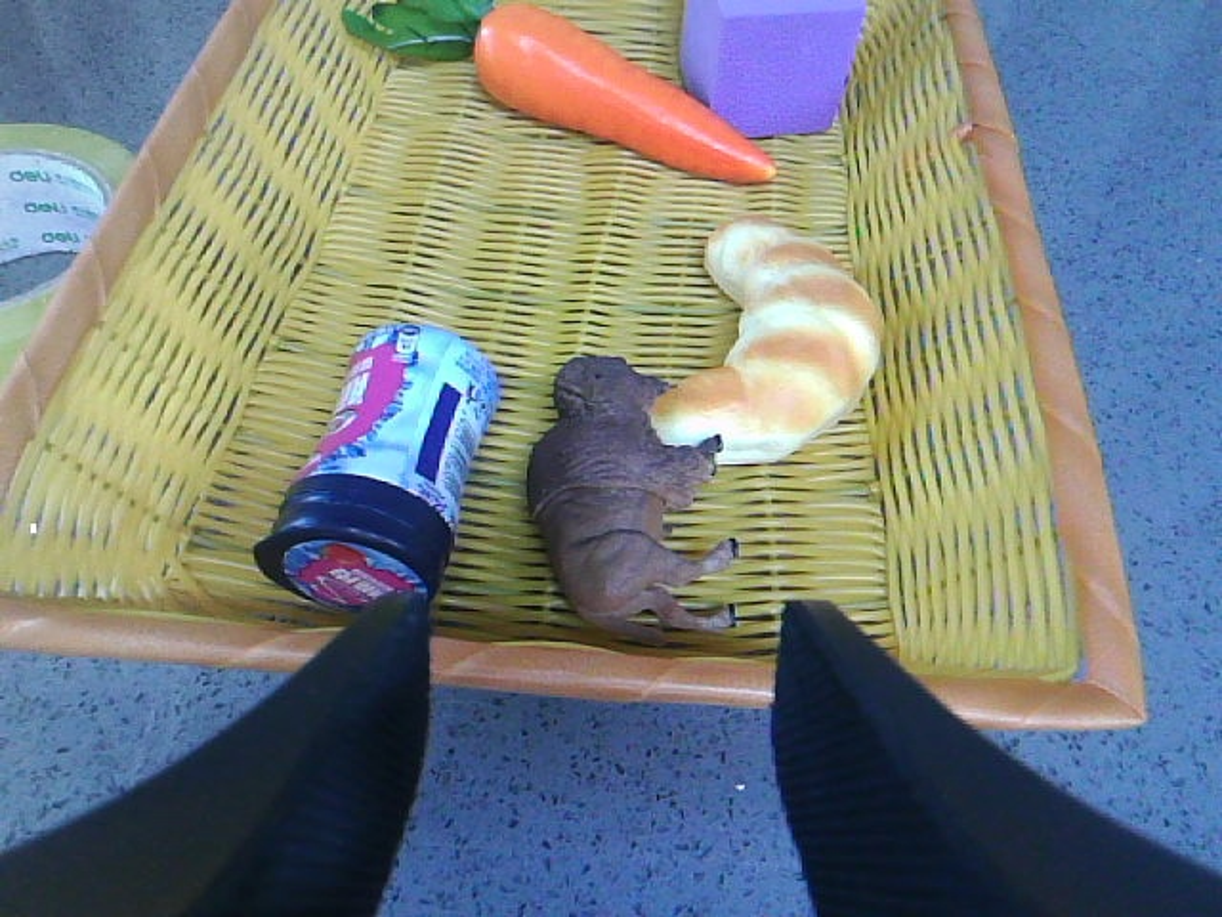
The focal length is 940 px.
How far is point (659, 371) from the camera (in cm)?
34.4
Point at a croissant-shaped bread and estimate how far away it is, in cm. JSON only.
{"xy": [781, 344], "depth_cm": 30.6}
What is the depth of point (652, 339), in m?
0.35
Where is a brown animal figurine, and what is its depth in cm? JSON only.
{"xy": [621, 507], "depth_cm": 27.9}
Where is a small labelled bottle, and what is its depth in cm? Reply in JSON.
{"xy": [382, 480], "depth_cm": 25.1}
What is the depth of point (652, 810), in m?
0.27
